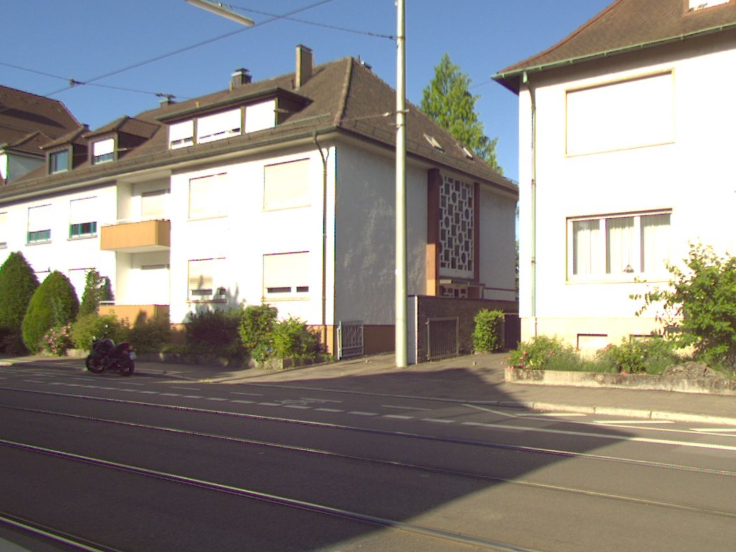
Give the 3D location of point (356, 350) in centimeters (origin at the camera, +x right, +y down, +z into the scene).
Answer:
(-32, 235, 2183)

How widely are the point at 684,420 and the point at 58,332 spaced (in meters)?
24.4

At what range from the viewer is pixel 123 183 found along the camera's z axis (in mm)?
28294

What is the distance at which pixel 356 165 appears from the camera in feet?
72.7

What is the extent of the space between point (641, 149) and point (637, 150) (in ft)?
0.36

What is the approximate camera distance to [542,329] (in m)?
16.5

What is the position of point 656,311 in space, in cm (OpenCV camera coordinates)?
(658, 78, 1474)

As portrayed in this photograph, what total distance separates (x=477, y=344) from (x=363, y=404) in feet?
29.5

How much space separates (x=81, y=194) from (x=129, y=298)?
16.8 feet

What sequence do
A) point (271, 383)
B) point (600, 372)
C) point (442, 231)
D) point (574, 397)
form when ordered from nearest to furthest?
point (574, 397), point (600, 372), point (271, 383), point (442, 231)

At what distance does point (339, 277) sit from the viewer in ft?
70.0

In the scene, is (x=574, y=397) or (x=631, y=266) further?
(x=631, y=266)

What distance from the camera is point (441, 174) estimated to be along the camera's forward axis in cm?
2531

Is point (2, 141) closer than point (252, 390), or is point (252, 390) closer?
point (252, 390)

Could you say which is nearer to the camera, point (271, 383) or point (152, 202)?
point (271, 383)

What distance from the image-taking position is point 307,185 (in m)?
22.1

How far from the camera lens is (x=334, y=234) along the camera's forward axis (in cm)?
2120

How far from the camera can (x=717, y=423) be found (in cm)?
982

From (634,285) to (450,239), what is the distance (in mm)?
11438

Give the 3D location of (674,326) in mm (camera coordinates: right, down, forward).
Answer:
(6884, 1097, 14472)

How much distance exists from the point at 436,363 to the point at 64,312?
54.2 feet

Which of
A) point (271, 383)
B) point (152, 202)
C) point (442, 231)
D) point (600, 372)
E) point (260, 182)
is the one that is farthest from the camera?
point (152, 202)

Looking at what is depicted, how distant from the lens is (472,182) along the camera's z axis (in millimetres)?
27089
